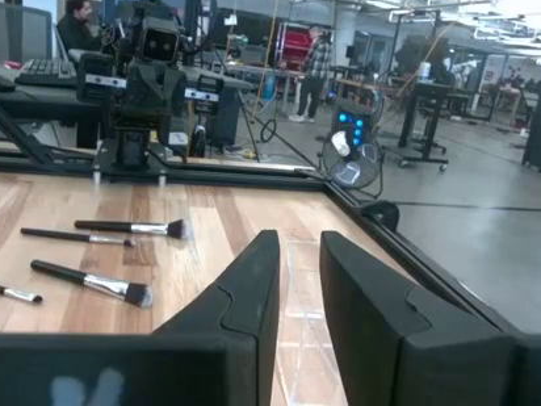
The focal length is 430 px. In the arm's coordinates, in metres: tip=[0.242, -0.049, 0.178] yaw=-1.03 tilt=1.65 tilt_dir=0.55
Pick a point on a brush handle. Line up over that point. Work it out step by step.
Brush handle: at (71, 275)
Spot straight below the gripper: below the picture
Error right in the picture ≈ -0.162 m
Error up in the picture ≈ 0.283 m
Picture right, in the arm's axes = (cos(yaw), sin(yaw)) = (cos(-1.03), sin(-1.03)) = (0.515, -0.857)
Picture up, in the arm's axes = (-sin(yaw), cos(yaw)) = (0.857, 0.515)
Move = error right × picture right + error up × picture up = -0.162 × (0.515, -0.857) + 0.283 × (0.857, 0.515) = (0.159, 0.285) m
Goal = tip + move = (0.242, -0.049) + (0.159, 0.285) = (0.401, 0.236) m
Distance to move = √(0.159² + 0.285²) = 0.326 m
Lined up already (within 0.02 m)? 0.326 ≥ 0.02, so no
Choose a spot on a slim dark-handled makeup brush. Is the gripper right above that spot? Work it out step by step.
Slim dark-handled makeup brush: at (133, 292)
Spot straight below the gripper: below the picture
Error right in the picture ≈ -0.095 m
Error up in the picture ≈ 0.266 m
Picture right, in the arm's axes = (cos(yaw), sin(yaw)) = (cos(-1.03), sin(-1.03)) = (0.515, -0.857)
Picture up, in the arm's axes = (-sin(yaw), cos(yaw)) = (0.857, 0.515)
Move = error right × picture right + error up × picture up = -0.095 × (0.515, -0.857) + 0.266 × (0.857, 0.515) = (0.179, 0.218) m
Goal = tip + move = (0.242, -0.049) + (0.179, 0.218) = (0.421, 0.169) m
Distance to move = √(0.179² + 0.218²) = 0.282 m
Lined up (within 0.02 m)? 0.282 ≥ 0.02, so no
